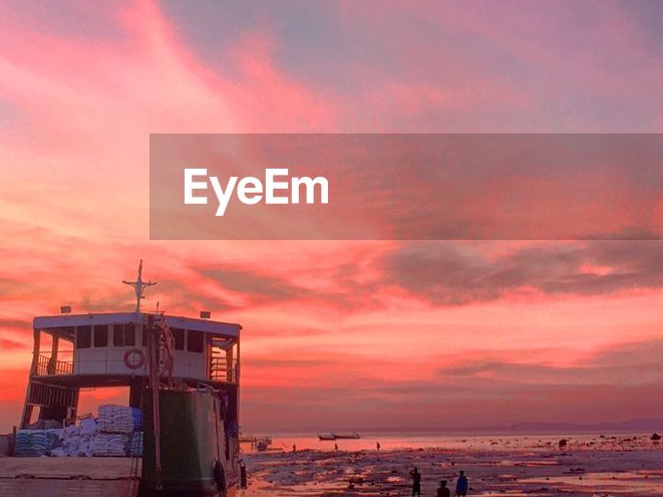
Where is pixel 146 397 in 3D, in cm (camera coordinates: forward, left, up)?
(2296, 481, -386)

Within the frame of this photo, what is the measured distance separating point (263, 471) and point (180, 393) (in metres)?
58.6

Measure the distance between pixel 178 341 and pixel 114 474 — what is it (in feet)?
41.8

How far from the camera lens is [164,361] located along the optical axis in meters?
24.2

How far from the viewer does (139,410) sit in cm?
2784

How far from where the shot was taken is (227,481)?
91.5ft

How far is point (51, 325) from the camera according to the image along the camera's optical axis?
32.0 metres

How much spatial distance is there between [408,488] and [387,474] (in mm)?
15468

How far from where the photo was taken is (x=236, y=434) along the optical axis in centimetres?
3720

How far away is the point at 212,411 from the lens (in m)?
24.0

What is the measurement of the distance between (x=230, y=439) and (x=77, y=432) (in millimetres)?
7803

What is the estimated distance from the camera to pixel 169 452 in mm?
21807

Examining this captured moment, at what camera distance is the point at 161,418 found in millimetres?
21908

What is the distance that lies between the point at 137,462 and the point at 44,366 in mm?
11956

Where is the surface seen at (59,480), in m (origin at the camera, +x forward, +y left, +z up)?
(20.38, 6.24, -5.31)

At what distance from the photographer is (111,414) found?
26360mm

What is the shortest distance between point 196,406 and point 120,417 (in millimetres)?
5015

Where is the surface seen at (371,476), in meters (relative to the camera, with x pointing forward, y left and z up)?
(67.12, -3.05, -17.27)
